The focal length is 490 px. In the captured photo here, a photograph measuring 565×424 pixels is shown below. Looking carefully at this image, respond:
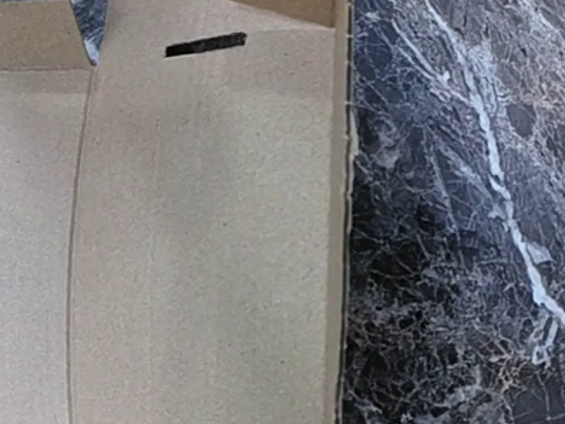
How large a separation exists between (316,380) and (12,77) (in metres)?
0.155

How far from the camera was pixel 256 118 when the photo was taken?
15.0 centimetres

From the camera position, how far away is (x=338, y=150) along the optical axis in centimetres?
13.9

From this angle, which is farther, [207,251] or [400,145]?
[400,145]

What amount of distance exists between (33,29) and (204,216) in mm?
92

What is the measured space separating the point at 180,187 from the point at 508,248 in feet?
0.421

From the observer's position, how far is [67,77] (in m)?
0.167

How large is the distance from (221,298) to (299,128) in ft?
0.182

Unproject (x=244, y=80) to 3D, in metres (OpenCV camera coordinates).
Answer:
(-0.013, -0.043, 0.154)

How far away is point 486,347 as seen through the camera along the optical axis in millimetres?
173

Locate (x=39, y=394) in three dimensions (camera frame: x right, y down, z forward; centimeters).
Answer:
(-8.7, 6.1, 14.9)

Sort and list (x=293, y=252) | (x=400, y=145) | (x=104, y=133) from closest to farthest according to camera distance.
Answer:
(x=293, y=252) < (x=104, y=133) < (x=400, y=145)

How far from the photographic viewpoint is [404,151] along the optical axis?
0.183 meters

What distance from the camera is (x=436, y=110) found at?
0.188 meters

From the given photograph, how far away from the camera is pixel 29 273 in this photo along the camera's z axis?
0.155 metres

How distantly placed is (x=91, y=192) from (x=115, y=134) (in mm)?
21

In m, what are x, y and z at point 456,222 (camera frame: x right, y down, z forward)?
(0.067, 0.003, 0.180)

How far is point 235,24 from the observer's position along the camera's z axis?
0.159m

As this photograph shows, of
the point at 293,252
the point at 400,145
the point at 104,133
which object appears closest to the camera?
the point at 293,252

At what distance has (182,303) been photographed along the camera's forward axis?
5.72 inches

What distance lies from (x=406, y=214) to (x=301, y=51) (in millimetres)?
72

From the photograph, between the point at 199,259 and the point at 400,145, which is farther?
the point at 400,145

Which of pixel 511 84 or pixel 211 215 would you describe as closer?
pixel 211 215
